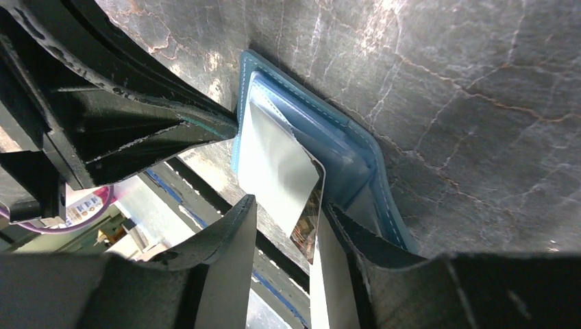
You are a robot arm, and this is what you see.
Compute the depth of point <458, 144> in camera coordinates.
=> 9.9 cm
How far into the scene is point <168, 180>, counting from the camera?
=> 35.4 cm
Along the viewing direction, how far away is point <375, 210>?
=> 12.9 cm
Depth of point <205, 176> from the viewer?
=> 27.0 cm
Depth to point <354, 210>, please.
=> 13.5 cm
What is the distance between the camera and point <421, 129>?
=> 10.4 cm
What's the camera depth reading for point <196, 92>?
=> 15.1 cm
Now find how far point <458, 144> is from point <196, 92>.
=> 12.1 cm
